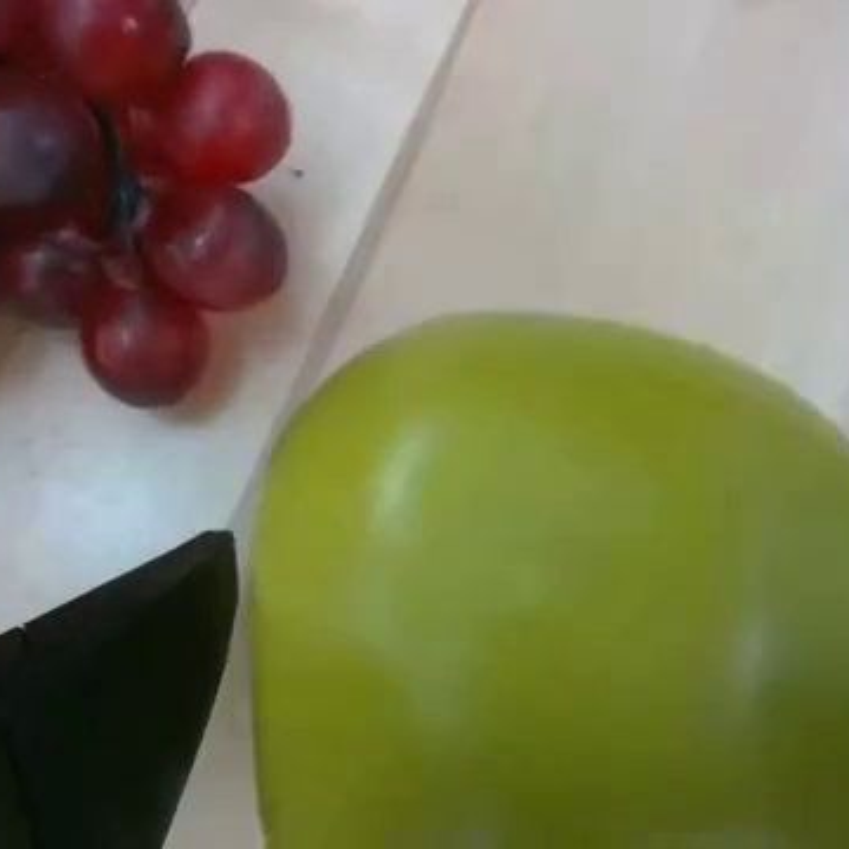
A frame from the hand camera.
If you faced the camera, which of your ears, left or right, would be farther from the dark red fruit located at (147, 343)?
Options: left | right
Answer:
left
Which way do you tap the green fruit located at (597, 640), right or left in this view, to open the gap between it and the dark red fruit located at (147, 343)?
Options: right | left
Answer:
right
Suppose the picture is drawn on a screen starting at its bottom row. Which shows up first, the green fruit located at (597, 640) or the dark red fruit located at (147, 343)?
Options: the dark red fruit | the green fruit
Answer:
the green fruit
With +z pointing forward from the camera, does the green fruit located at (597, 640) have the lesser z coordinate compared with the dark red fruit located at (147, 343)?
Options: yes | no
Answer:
yes
